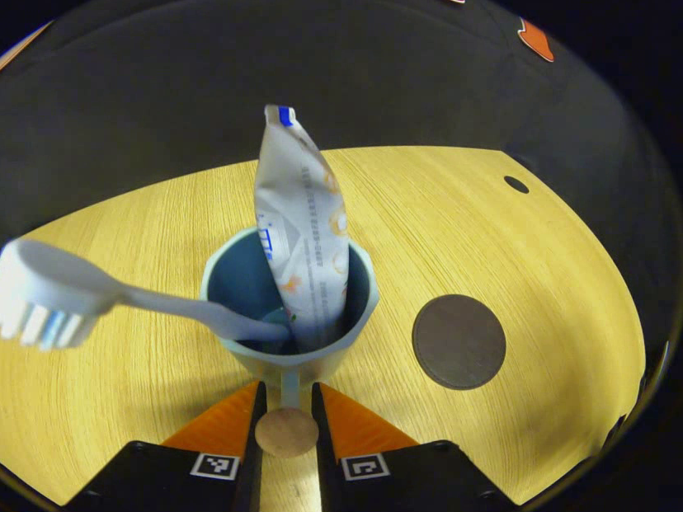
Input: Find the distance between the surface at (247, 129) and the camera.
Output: About 31.7 cm.
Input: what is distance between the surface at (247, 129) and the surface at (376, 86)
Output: About 21.5 cm.
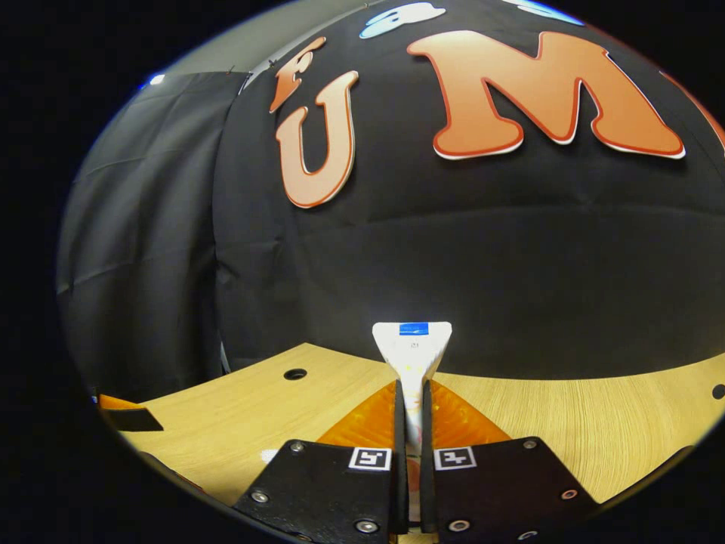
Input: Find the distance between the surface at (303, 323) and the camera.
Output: About 63.4 cm.
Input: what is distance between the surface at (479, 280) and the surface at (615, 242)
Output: About 19.6 cm.
